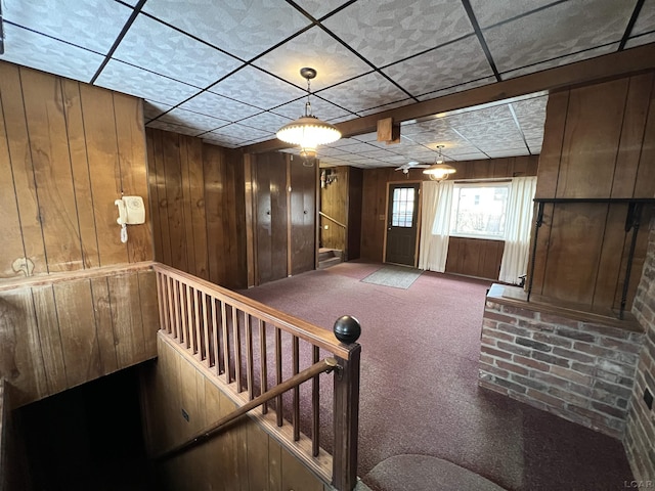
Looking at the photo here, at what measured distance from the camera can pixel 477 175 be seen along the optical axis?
5.27 m

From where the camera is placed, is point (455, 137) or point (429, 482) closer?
point (429, 482)

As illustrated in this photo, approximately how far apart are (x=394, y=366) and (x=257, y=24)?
8.90 feet

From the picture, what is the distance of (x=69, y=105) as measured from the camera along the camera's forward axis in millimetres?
2088

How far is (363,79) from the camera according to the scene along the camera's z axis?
2029 mm

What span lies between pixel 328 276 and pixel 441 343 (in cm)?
285

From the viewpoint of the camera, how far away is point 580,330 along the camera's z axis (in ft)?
5.87

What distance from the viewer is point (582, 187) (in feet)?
6.02

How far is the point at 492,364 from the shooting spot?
213 centimetres

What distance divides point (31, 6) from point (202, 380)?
2.45m

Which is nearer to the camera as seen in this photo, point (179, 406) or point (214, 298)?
point (214, 298)

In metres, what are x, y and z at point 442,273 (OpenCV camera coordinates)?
(2.52, 0.62, 5.86)

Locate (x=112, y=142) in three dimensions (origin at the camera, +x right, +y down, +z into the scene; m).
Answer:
(-1.86, -0.89, 2.31)

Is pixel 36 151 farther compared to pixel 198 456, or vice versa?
pixel 198 456

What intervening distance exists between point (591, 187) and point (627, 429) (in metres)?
1.54

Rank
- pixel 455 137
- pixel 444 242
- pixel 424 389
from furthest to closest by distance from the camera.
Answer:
1. pixel 444 242
2. pixel 455 137
3. pixel 424 389

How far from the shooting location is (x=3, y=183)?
6.12 ft

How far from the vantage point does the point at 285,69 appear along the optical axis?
1.89 meters

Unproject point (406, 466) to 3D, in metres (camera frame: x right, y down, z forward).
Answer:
(0.45, 1.26, 1.52)

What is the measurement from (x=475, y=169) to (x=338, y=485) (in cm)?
562

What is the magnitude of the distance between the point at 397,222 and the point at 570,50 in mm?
4961

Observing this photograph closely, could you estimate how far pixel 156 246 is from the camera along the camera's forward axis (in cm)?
354

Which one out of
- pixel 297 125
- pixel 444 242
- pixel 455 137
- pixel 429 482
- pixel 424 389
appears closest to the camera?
pixel 429 482
